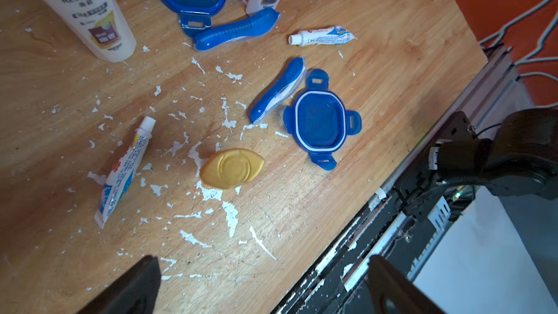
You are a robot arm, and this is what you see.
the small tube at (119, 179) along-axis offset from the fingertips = 10.0 centimetres
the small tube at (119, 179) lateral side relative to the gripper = left
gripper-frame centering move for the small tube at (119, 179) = left: 13.4 centimetres, down: 2.6 centimetres
